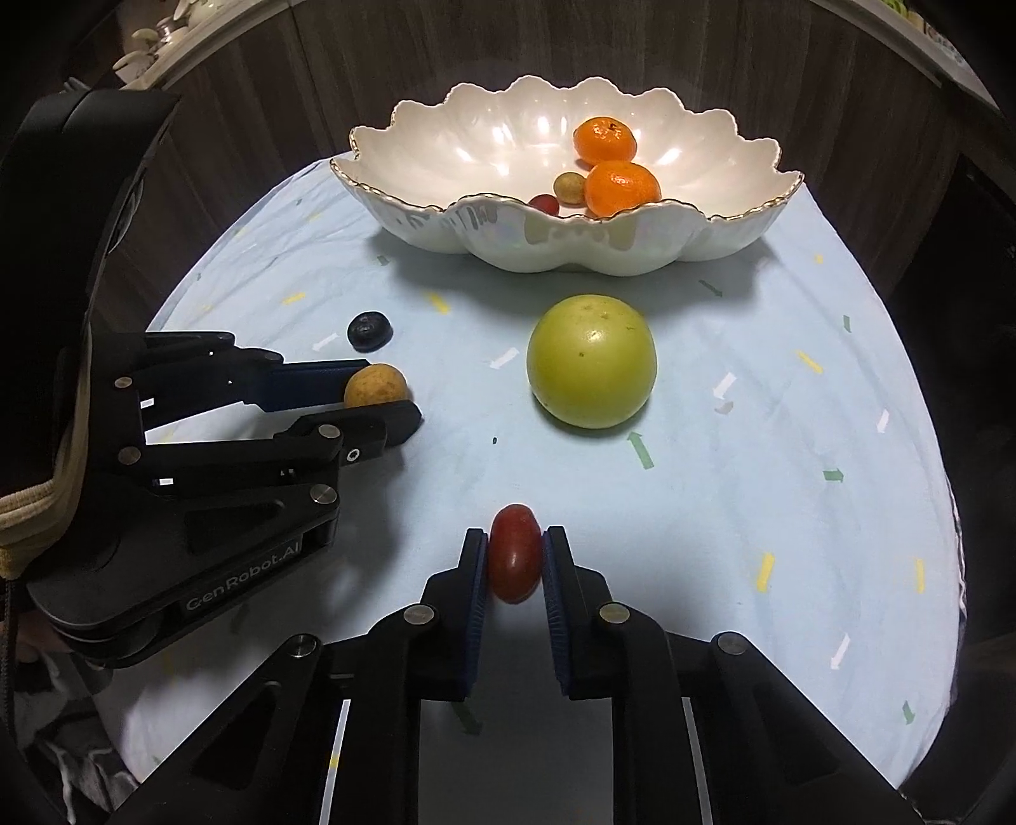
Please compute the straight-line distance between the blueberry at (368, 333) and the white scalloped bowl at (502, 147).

Approx. 22.1 cm.

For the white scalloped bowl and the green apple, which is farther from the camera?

The white scalloped bowl.

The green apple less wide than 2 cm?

No.

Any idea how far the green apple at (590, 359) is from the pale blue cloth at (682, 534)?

Approx. 6.7 cm.

